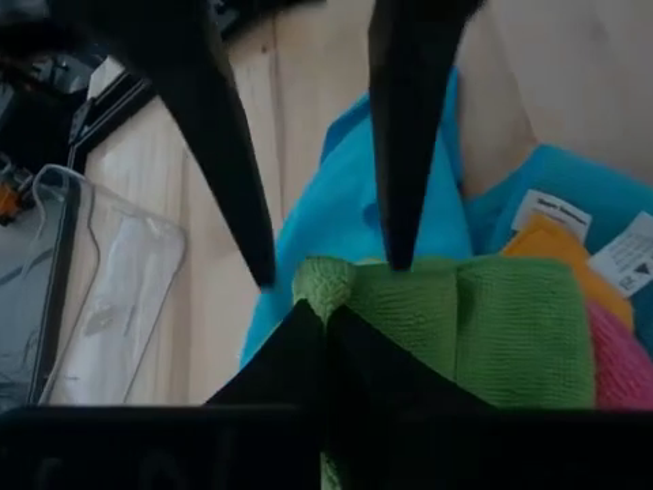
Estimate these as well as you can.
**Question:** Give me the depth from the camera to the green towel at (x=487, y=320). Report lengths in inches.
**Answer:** The depth is 5.8 in.

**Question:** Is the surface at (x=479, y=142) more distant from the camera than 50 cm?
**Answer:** no

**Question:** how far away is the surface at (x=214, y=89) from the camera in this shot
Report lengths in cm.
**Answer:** Roughly 9.2 cm from the viewpoint.

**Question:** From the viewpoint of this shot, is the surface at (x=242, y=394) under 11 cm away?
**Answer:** yes

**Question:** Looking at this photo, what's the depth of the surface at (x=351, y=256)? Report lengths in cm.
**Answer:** Close to 27.9 cm.

